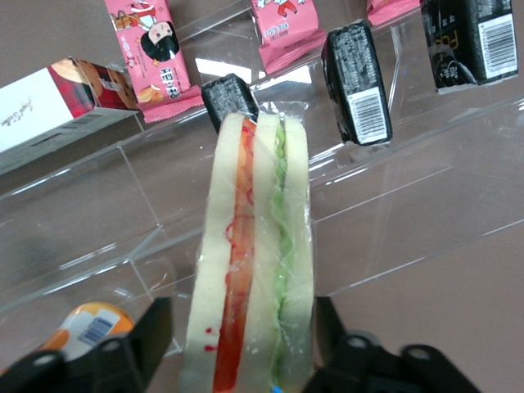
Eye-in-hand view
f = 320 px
**Question:** Sorting objects by depth in ascending order, with depth measured from the camera, which comes last, the sandwich or the black packet located at (232,96)?
[A] the sandwich [B] the black packet
**Answer:** [B] the black packet

**Question:** At a constant speed, which of the black packet located at (232,96) or the sandwich would the camera reach sooner if heading straight for it?
[A] the sandwich [B] the black packet
**Answer:** [A] the sandwich

